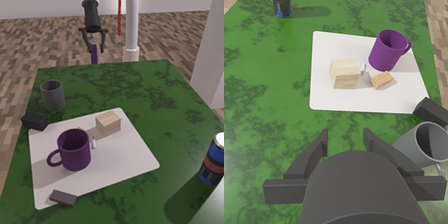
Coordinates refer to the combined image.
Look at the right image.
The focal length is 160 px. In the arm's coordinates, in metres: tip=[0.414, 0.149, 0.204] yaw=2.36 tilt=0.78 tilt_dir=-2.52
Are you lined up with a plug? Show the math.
Plug: at (362, 69)
Spot straight below the gripper: (328, 165)
Error right in the picture ~ 0.095 m
Error up in the picture ~ 0.256 m
Picture right, in the arm's axes = (cos(yaw), sin(yaw)) = (cos(2.36), sin(2.36)) = (-0.710, 0.704)
Picture up, in the arm's axes = (-sin(yaw), cos(yaw)) = (-0.704, -0.710)
Move = error right * picture right + error up * picture up = 0.095 * (-0.710, 0.704) + 0.256 * (-0.704, -0.710) = (-0.248, -0.115) m
Goal = tip + move = (0.414, 0.149) + (-0.248, -0.115) = (0.166, 0.034) m
Length of the move = sqrt((-0.248)**2 + (-0.115)**2) = 0.273 m
Lined up (within 0.02 m)? 0.273 >= 0.02, so no
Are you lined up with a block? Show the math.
Block: at (344, 72)
Spot straight below the gripper: (328, 165)
Error right in the picture ~ 0.032 m
Error up in the picture ~ 0.198 m
Picture right, in the arm's axes = (cos(yaw), sin(yaw)) = (cos(2.36), sin(2.36)) = (-0.710, 0.704)
Picture up, in the arm's axes = (-sin(yaw), cos(yaw)) = (-0.704, -0.710)
Move = error right * picture right + error up * picture up = 0.032 * (-0.710, 0.704) + 0.198 * (-0.704, -0.710) = (-0.162, -0.118) m
Goal = tip + move = (0.414, 0.149) + (-0.162, -0.118) = (0.252, 0.031) m
Length of the move = sqrt((-0.162)**2 + (-0.118)**2) = 0.200 m
Lined up (within 0.02 m)? 0.200 >= 0.02, so no
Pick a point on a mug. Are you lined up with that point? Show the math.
Mug: at (428, 143)
Spot straight below the gripper: (328, 165)
Error right in the picture ~ 0.207 m
Error up in the picture ~ 0.040 m
Picture right, in the arm's axes = (cos(yaw), sin(yaw)) = (cos(2.36), sin(2.36)) = (-0.710, 0.704)
Picture up, in the arm's axes = (-sin(yaw), cos(yaw)) = (-0.704, -0.710)
Move = error right * picture right + error up * picture up = 0.207 * (-0.710, 0.704) + 0.040 * (-0.704, -0.710) = (-0.175, 0.117) m
Goal = tip + move = (0.414, 0.149) + (-0.175, 0.117) = (0.239, 0.266) m
Length of the move = sqrt((-0.175)**2 + 0.117**2) = 0.211 m
Lined up (within 0.02 m)? 0.211 >= 0.02, so no
